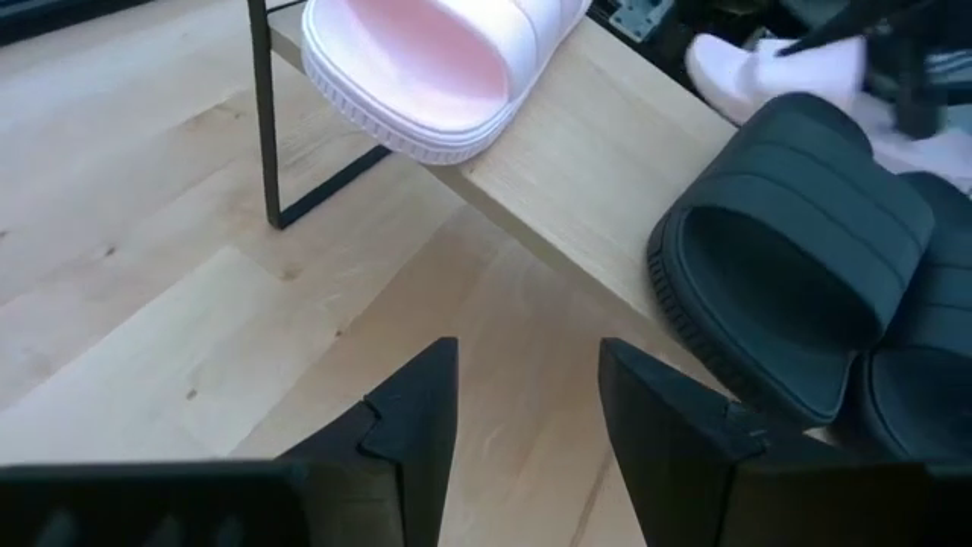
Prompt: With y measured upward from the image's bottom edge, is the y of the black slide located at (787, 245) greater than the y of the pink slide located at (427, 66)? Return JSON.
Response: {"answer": "no"}

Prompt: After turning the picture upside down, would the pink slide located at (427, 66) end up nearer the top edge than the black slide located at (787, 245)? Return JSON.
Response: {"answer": "no"}

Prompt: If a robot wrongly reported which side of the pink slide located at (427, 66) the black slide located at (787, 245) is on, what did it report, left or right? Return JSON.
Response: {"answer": "left"}

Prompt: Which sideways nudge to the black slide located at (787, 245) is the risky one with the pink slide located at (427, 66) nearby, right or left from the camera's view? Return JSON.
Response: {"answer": "left"}

